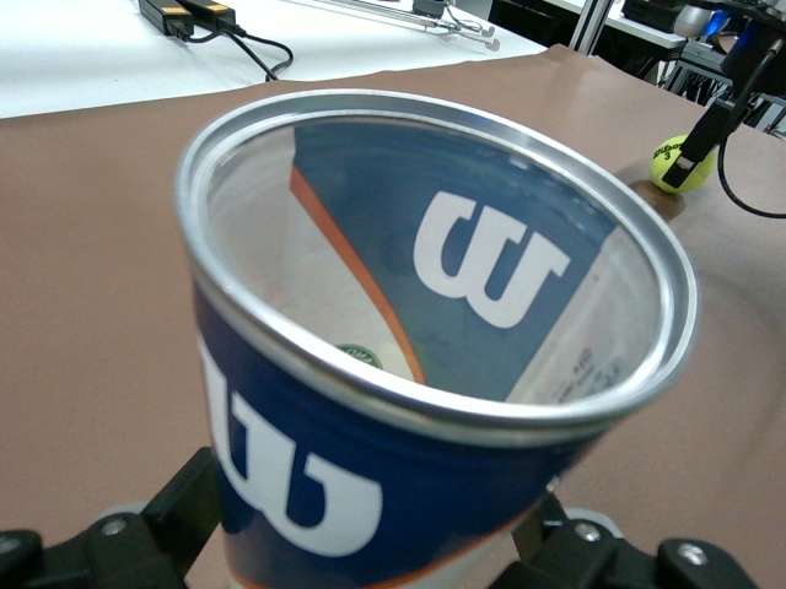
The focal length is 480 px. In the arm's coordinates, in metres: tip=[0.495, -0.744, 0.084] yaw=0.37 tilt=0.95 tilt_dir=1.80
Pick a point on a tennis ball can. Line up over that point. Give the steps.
Tennis ball can: at (437, 301)
Spot straight below the gripper: (341, 569)
Error right in the picture ≈ 0.015 m
Error up in the picture ≈ 0.035 m
Picture right, in the arm's axes = (cos(yaw), sin(yaw)) = (cos(0.37), sin(0.37)) = (0.932, 0.362)
Picture up, in the arm's axes = (-sin(yaw), cos(yaw)) = (-0.362, 0.932)
Move = error right × picture right + error up × picture up = 0.015 × (0.932, 0.362) + 0.035 × (-0.362, 0.932) = (0.001, 0.038) m
Target = tip + move = (0.495, -0.744) + (0.001, 0.038) = (0.496, -0.706) m
Length of the move = √(0.001² + 0.038²) = 0.038 m
Lined up before moving (within 0.02 m)? 0.038 ≥ 0.02, so no
